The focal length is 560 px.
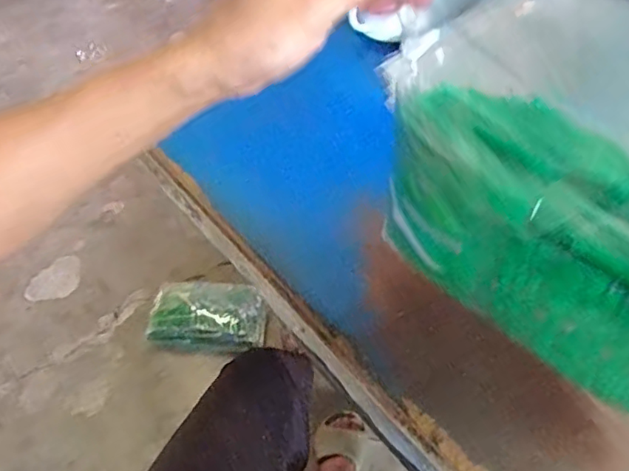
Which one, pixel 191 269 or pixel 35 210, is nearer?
pixel 35 210

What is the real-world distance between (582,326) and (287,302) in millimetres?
282

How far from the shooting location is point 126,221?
156.6 centimetres

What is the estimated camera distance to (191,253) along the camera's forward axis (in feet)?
4.791

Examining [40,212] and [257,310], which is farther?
[257,310]

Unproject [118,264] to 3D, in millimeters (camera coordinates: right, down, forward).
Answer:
(-521, 78, 1466)

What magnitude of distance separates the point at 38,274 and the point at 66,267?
0.238 feet

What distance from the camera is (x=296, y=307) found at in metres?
0.531

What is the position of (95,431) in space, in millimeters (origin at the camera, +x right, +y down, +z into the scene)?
(-478, 428, 1202)

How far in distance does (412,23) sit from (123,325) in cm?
99.2

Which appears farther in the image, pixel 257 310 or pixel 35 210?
pixel 257 310

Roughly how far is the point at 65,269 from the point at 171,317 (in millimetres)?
369

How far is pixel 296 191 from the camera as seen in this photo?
0.814 meters

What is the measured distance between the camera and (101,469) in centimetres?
115.0

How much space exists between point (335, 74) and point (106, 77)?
487mm

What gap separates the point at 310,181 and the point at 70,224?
0.928m

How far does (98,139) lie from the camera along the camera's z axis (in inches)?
13.16

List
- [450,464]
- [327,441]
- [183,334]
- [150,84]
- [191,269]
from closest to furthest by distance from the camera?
1. [150,84]
2. [450,464]
3. [327,441]
4. [183,334]
5. [191,269]

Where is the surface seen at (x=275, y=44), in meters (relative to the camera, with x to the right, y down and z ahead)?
(-0.022, -0.105, 0.307)

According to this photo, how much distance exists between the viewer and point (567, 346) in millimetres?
342

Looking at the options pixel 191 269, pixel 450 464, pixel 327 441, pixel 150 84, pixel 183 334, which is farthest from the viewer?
pixel 191 269

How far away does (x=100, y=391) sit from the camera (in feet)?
4.107

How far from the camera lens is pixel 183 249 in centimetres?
147.3
